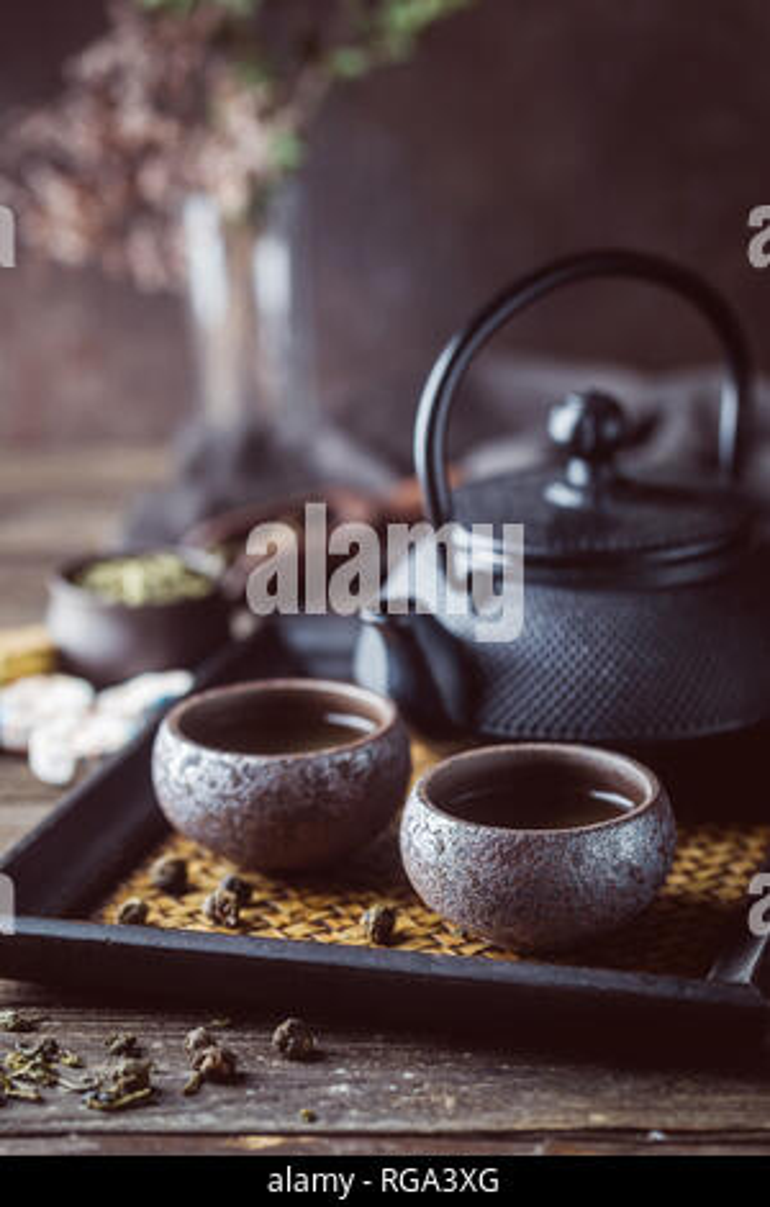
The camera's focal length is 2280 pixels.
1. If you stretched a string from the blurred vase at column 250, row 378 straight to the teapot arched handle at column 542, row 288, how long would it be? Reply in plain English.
Straight-line distance, the blurred vase at column 250, row 378 to the teapot arched handle at column 542, row 288: 20.3 inches.
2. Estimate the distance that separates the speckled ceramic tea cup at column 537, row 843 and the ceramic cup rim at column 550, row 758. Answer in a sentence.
As the crow flies, the speckled ceramic tea cup at column 537, row 843 to the ceramic cup rim at column 550, row 758 is 2.0 inches.
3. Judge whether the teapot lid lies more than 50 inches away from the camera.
no
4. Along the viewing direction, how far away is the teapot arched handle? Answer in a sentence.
The teapot arched handle is at a depth of 27.8 inches.
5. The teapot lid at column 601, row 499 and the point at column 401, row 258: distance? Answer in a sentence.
The point at column 401, row 258 lies at a distance from the teapot lid at column 601, row 499 of about 33.5 inches.
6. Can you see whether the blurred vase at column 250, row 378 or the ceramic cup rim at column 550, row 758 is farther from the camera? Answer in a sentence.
Of the two, the blurred vase at column 250, row 378 and the ceramic cup rim at column 550, row 758, the farther is the blurred vase.
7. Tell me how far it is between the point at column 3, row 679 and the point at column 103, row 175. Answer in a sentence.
The estimated distance from the point at column 103, row 175 to the point at column 3, row 679 is 14.1 inches.
